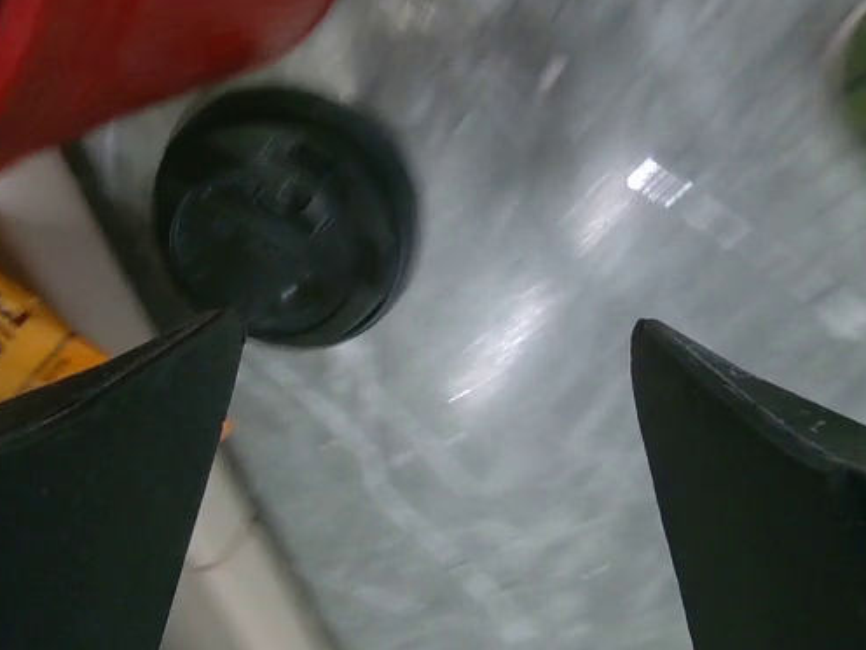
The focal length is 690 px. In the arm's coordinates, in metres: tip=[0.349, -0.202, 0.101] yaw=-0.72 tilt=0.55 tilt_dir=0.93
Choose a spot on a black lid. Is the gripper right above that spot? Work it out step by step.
Black lid: pixel (285, 217)
Spot straight below the gripper: (459, 215)
Gap right in the picture ≈ -0.054 m
Gap up in the picture ≈ 0.005 m
Picture right, in the arm's axes = (cos(yaw), sin(yaw)) = (cos(-0.72), sin(-0.72)) = (0.752, -0.659)
Picture up, in the arm's axes = (-sin(yaw), cos(yaw)) = (0.659, 0.752)
Move = gap right × picture right + gap up × picture up = -0.054 × (0.752, -0.659) + 0.005 × (0.659, 0.752) = (-0.037, 0.039) m
Goal = tip + move = (0.349, -0.202) + (-0.037, 0.039) = (0.312, -0.163) m
Length of the move = √((-0.037)² + 0.039²) = 0.054 m
Lined up (within 0.02 m)? 0.054 ≥ 0.02, so no
